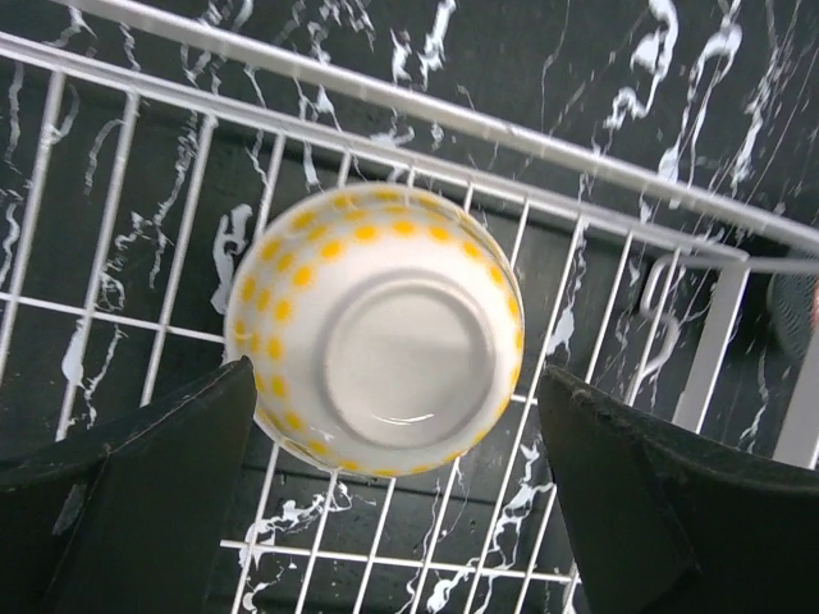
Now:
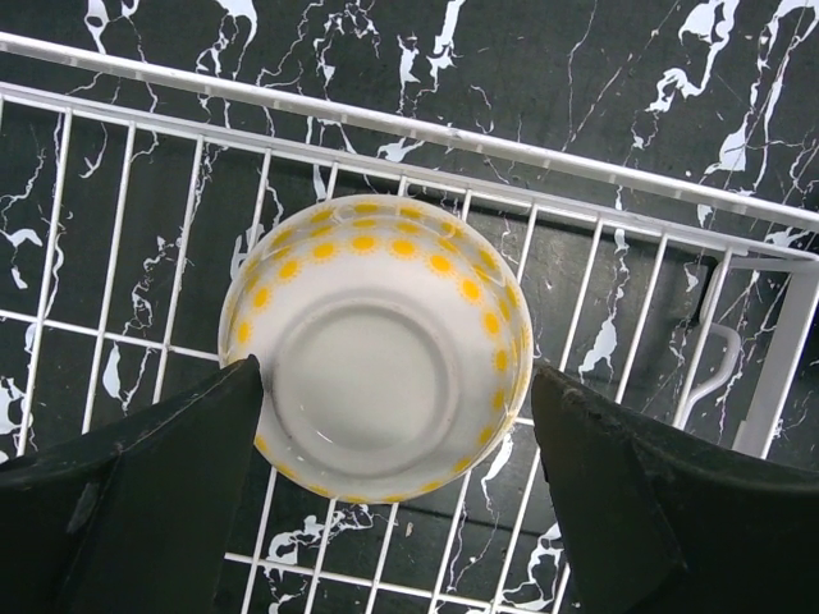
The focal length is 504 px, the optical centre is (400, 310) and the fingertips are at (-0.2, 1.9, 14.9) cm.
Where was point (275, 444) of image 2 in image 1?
[315, 422]
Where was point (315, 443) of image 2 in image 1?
[358, 419]
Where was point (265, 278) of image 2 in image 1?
[302, 257]
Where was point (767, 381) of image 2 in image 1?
[700, 362]
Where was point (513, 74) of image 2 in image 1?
[494, 80]
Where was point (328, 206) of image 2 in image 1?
[346, 191]
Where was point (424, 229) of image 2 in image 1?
[447, 217]
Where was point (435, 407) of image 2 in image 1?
[469, 384]
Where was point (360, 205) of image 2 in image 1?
[379, 192]
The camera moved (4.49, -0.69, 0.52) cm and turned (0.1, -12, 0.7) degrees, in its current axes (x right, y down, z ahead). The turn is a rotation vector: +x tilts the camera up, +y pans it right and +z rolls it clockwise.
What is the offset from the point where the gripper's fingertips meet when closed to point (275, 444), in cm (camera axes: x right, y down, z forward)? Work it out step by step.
Same point in image 1: (315, 422)
Lens distortion: small
Corrected for the turn = (315, 422) rotated by (-0.1, 12, -0.7) degrees = (423, 422)
Shift in x = 423 − 275 = 148 px
Pixels from centre = 423 − 400 = 23 px
Depth = (focal length × move right − pixels from centre × move ahead) / shift = (504 × 4.49 − 23 × 0.52) / 148 = (2262.96 − 11.96) / 148 = 2251 / 148 = 15.2 cm
Right of the camera = (x − centre x) × depth / focal length = (275 − 400) × 15.2 / 504 = -3.8 cm
Down from the camera = (y − centre y) × depth / focal length = (444 − 310) × 15.2 / 504 = 4.0 cm
Offset = (right, down, depth) − fingertips = (-3.8, 4.0, 15.2) − (-0.2, 1.9, 14.9) = (-3.6, 2.1, 0.3) cm
Between the fingers? maybe
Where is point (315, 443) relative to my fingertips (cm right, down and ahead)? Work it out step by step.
Same point in image 1: (358, 419)
Lens distortion: small
Corrected for the turn = (358, 419) rotated by (-0.1, 12, -0.7) degrees = (465, 420)
Shift in x = 465 − 315 = 150 px
Pixels from centre = 465 − 400 = 65 px
Depth = (focal length × move right − pixels from centre × move ahead) / shift = (504 × 4.49 − 65 × 0.52) / 150 = (2262.96 − 33.8) / 150 = 2229.16 / 150 = 14.9 cm
Right of the camera = (x − centre x) × depth / focal length = (315 − 400) × 14.9 / 504 = -2.5 cm
Down from the camera = (y − centre y) × depth / focal length = (443 − 310) × 14.9 / 504 = 3.9 cm
Offset = (right, down, depth) − fingertips = (-2.5, 3.9, 14.9) − (-0.2, 1.9, 14.9) = (-2.3, 2.0, 0.0) cm
Between the fingers? maybe
